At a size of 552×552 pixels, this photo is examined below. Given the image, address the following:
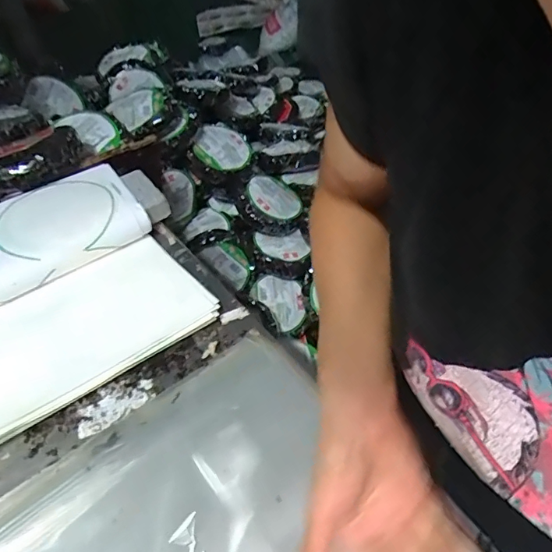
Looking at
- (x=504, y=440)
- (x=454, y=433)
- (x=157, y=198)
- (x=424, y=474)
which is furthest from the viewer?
(x=157, y=198)

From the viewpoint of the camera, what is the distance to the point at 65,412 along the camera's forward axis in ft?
1.61

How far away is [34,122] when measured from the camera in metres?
0.93

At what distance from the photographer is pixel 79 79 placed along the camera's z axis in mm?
1444

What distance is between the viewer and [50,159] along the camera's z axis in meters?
0.74

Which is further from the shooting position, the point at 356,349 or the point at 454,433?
the point at 356,349

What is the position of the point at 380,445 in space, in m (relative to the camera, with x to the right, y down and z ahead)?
(0.078, 0.127, 0.350)

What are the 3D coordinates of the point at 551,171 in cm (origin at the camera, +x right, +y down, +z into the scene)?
(10.6, -4.0, 18.0)

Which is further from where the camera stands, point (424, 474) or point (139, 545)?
point (139, 545)

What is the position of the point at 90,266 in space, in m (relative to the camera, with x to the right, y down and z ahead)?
(-0.253, -0.013, 0.638)

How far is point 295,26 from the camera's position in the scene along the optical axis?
261.3 centimetres

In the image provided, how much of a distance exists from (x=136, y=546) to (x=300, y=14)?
2.58 meters

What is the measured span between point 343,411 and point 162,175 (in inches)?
34.73

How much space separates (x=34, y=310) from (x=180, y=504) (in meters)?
0.34

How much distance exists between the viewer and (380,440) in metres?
0.35

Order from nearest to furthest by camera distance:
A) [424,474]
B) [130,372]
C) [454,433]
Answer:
1. [454,433]
2. [424,474]
3. [130,372]

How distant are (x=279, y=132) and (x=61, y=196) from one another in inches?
38.74

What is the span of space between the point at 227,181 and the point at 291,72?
53.48 inches

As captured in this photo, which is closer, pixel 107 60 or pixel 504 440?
pixel 504 440

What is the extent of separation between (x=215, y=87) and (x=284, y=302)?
73.0 centimetres

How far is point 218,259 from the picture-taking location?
108.8 centimetres

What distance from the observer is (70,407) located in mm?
496

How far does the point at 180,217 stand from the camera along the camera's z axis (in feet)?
3.92
